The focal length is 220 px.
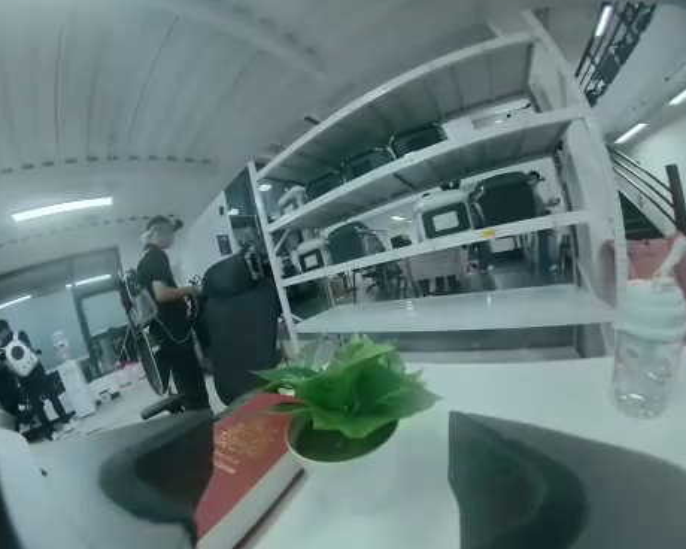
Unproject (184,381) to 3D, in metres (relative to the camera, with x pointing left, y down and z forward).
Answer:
(1.013, 0.657, 1.130)

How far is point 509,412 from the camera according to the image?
0.23 m

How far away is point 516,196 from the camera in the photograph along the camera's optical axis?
0.89 m

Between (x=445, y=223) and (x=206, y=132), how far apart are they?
259.6cm

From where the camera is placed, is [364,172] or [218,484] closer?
[218,484]

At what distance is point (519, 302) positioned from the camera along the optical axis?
1085mm

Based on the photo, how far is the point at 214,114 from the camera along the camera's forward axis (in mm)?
1883

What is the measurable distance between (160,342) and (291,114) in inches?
96.81

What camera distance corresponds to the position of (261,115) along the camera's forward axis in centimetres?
212.1

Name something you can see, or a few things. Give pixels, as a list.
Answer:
- plant (346, 408)

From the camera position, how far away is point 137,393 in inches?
92.07

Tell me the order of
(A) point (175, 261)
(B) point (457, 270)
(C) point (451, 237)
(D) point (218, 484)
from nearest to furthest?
(D) point (218, 484) → (C) point (451, 237) → (B) point (457, 270) → (A) point (175, 261)

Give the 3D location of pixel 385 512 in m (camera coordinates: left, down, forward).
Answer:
(-0.046, 0.227, 0.146)

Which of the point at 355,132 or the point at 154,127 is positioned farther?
the point at 154,127

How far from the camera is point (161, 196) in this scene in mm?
2795

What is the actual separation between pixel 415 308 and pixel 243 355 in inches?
43.73

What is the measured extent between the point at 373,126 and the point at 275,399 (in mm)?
1595

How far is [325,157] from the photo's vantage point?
5.373 feet
